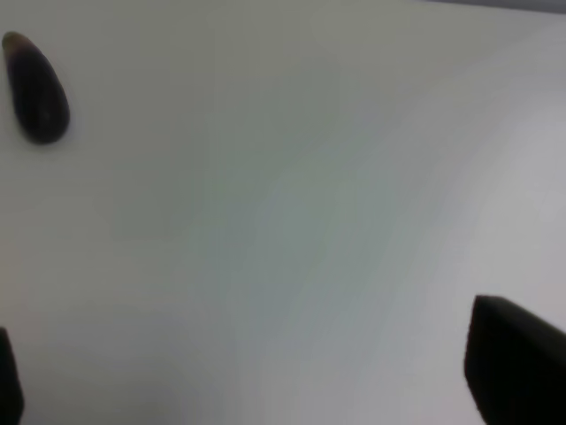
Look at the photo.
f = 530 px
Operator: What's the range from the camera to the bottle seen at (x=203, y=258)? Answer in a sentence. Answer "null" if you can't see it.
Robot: null
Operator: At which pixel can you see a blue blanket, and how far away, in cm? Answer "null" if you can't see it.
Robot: null
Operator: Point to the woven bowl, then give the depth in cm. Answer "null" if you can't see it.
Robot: null
